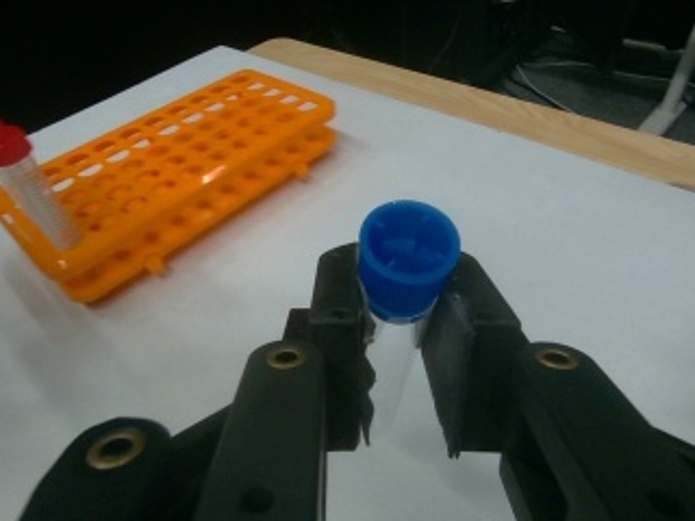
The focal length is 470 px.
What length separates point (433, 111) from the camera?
44.7 cm

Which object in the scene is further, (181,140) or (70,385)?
(181,140)

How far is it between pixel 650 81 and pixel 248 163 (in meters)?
1.850

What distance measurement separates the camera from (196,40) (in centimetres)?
121.3

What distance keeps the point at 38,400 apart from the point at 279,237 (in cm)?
17.7

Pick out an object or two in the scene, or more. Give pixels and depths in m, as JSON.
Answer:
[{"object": "blue-capped tube", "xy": [407, 265], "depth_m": 0.075}]

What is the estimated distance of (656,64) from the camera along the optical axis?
5.723ft

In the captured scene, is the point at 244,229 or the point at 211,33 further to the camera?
the point at 211,33

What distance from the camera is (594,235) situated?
316 millimetres

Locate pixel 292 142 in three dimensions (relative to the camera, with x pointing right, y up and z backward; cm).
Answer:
(-4.3, 9.1, -36.2)

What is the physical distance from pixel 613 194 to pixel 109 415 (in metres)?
0.361

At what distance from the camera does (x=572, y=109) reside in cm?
159.7

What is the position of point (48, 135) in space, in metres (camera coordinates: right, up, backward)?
(-0.309, 0.129, -0.483)

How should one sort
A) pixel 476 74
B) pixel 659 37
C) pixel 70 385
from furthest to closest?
pixel 659 37
pixel 476 74
pixel 70 385

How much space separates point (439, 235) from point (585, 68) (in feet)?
6.753

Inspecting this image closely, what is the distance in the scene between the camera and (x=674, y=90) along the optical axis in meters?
1.421

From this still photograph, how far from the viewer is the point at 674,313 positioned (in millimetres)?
268

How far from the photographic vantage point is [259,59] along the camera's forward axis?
0.574 m
